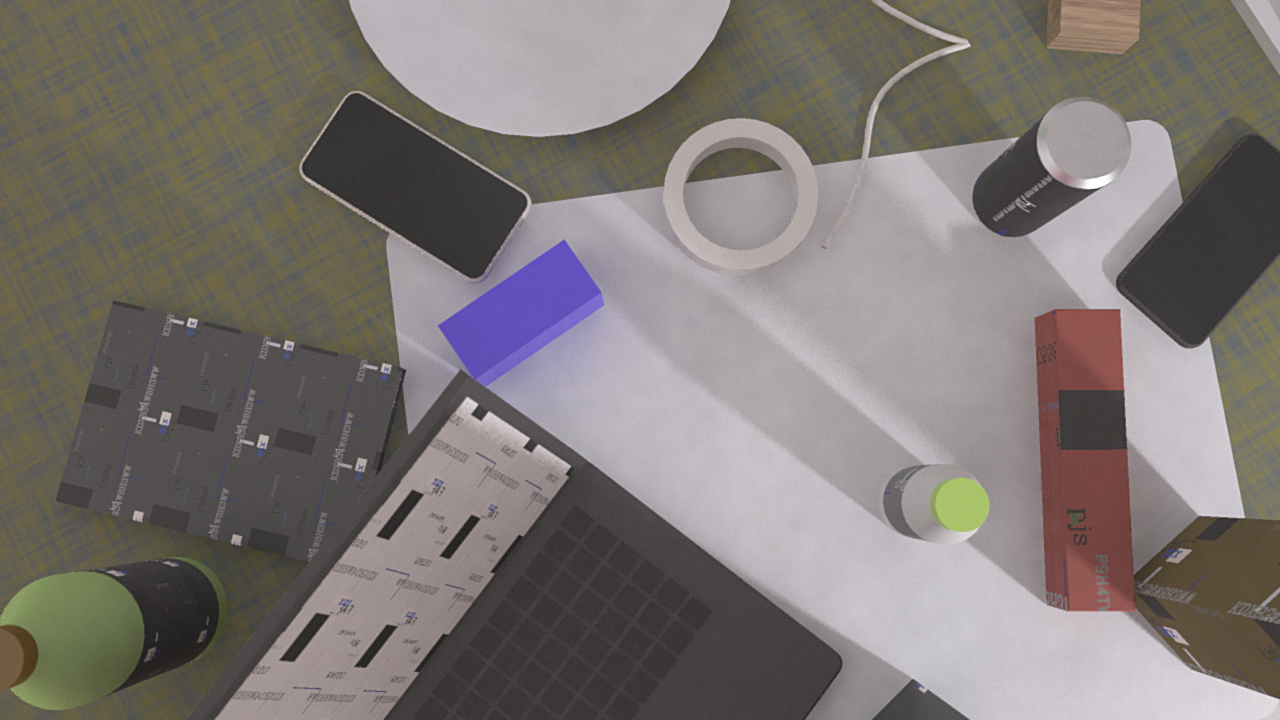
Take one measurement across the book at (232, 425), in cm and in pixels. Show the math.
Real size ≈ 13.6 cm
Opposite edges: (206, 537), (255, 333)
Apparent size = √((255 − 206)² + (537 − 333)²) = 210 px
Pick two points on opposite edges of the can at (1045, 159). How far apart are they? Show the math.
Real size ≈ 5.1 cm
Opposite edges: (1026, 131), (1074, 204)
Apparent size = √((1074 − 1026)² + (204 − 131)²) = 87 px
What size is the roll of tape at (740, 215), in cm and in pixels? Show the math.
Real size ≈ 10.5 cm
Opposite edges: (740, 118), (740, 275)
Apparent size = 275 − 118 = 157 px
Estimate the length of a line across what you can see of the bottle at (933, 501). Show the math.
Real size ≈ 4.5 cm
Opposite edges: (933, 464), (933, 542)
Apparent size = 542 − 464 = 78 px
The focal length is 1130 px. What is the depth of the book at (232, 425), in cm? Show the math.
Distance from the camera = focal length × real size / apparent size = 1130 × 13.6 / 210 = 73.2 cm
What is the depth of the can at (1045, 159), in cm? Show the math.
Distance from the camera = focal length × real size / apparent size = 1130 × 5.1 / 87 = 66.2 cm
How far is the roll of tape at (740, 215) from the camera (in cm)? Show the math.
Distance from the camera = focal length × real size / apparent size = 1130 × 10.5 / 157 = 75.6 cm
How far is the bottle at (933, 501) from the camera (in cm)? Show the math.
Distance from the camera = focal length × real size / apparent size = 1130 × 4.5 / 78 = 65.2 cm
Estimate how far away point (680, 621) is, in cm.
72.1
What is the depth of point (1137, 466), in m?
0.743
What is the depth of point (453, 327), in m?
0.702
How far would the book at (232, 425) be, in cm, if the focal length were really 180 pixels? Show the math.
Distance from the camera = focal length × real size / apparent size = 180 × 13.6 / 210 = 11.7 cm
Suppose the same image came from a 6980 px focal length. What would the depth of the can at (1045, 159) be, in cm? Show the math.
Distance from the camera = focal length × real size / apparent size = 6980 × 5.1 / 87 = 409.2 cm
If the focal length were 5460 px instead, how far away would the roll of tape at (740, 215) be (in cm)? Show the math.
Distance from the camera = focal length × real size / apparent size = 5460 × 10.5 / 157 = 365.2 cm
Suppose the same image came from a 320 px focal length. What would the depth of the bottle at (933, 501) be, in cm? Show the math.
Distance from the camera = focal length × real size / apparent size = 320 × 4.5 / 78 = 18.5 cm
